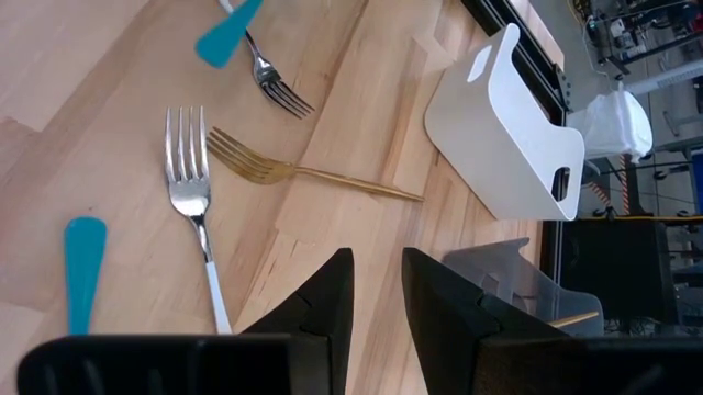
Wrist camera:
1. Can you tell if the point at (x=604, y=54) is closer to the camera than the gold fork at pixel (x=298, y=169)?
No.
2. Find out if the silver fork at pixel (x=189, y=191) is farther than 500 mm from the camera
No.
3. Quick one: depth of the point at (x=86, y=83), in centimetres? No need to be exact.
19 cm.
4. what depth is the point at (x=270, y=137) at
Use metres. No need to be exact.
0.26 m.
